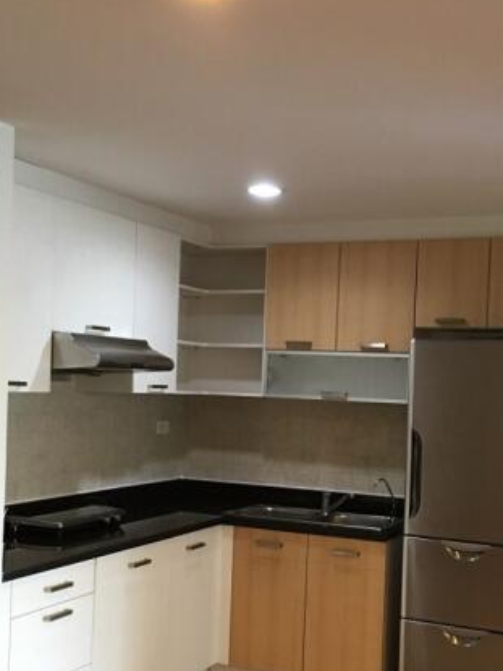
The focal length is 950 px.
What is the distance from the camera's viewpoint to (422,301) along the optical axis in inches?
179

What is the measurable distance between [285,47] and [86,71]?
1.95 ft

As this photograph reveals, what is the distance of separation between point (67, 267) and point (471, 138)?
169 centimetres

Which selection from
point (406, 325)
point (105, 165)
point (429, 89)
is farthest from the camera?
point (406, 325)

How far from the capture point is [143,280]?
4.45m

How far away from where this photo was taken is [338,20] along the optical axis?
7.18 feet

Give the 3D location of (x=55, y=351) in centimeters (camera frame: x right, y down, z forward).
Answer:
(-77, 7, 380)

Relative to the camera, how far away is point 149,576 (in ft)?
13.5

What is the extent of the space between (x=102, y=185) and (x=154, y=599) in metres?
1.81

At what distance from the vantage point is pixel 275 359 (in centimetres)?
505

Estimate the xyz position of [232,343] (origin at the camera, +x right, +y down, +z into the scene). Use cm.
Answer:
(-10, 5, 518)

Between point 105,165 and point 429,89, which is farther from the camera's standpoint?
point 105,165

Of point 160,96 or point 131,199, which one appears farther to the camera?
point 131,199

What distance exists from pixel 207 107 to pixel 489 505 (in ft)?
7.02

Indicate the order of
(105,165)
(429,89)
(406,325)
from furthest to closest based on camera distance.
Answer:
(406,325) > (105,165) > (429,89)

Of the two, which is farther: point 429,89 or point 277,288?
point 277,288

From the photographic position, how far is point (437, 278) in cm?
450

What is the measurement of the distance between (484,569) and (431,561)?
0.78ft

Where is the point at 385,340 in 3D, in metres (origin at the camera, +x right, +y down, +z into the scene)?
(0.65, 0.02, 4.60)

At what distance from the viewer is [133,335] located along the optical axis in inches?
173

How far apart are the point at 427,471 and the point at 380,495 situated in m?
0.78

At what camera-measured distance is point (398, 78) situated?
8.41ft

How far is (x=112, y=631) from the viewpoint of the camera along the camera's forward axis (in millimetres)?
3859
